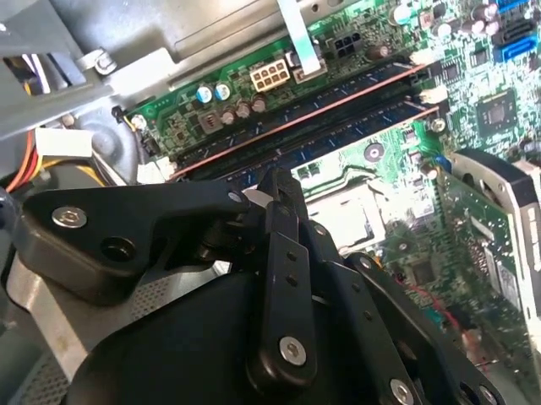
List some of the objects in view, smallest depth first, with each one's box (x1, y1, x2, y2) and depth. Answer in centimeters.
white plastic connector: [409, 48, 435, 66], 15.7 cm
red wire: [6, 131, 33, 192], 16.4 cm
red wire: [18, 148, 38, 187], 16.7 cm
white plastic connector: [419, 84, 448, 105], 16.9 cm
white plastic connector: [250, 58, 291, 92], 17.0 cm
white plastic connector: [292, 59, 328, 84], 17.4 cm
green expansion card: [439, 172, 539, 400], 19.1 cm
red wire: [396, 279, 488, 374], 26.2 cm

